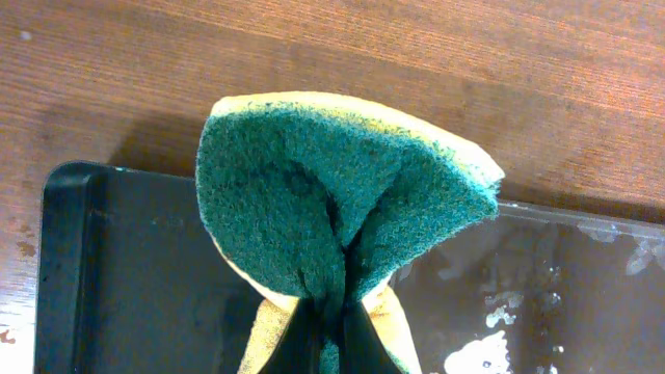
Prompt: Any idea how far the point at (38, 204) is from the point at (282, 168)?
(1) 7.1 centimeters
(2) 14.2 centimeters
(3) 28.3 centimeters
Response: 3

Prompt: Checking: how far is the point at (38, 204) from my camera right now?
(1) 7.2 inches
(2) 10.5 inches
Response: 2

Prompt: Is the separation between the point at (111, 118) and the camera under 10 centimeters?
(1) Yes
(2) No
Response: 2

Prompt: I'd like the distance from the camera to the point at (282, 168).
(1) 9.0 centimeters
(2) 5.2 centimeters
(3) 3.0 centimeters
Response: 1

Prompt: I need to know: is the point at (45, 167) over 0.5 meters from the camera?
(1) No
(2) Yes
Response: 1

